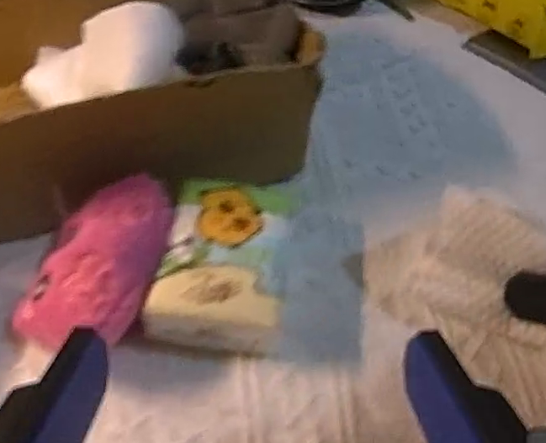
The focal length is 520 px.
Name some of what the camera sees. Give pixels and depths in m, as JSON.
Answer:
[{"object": "pink plush toy", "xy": [100, 271], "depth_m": 0.162}, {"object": "open cardboard box", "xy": [54, 161], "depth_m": 0.181}]

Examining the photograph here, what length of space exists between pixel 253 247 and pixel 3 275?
0.11 metres

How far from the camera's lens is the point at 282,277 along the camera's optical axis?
7.04 inches

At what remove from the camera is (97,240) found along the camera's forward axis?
168 mm

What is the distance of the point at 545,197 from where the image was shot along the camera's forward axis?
0.820 feet

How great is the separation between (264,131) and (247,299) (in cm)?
7.7

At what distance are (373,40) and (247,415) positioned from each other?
0.28 metres

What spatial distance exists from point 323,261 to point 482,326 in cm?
7.1

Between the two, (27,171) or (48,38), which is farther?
(48,38)

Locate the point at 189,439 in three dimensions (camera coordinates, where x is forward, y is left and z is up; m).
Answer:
(0.157, 0.027, -0.072)

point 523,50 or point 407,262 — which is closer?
point 407,262

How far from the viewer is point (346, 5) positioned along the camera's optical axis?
1.216 feet

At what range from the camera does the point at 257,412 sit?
16.6 cm

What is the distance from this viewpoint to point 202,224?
18.7cm

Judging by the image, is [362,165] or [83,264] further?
[362,165]

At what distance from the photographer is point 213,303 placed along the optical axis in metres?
0.17

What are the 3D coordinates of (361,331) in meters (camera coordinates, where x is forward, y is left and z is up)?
(0.191, -0.034, -0.042)

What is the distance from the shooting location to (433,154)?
10.49 inches
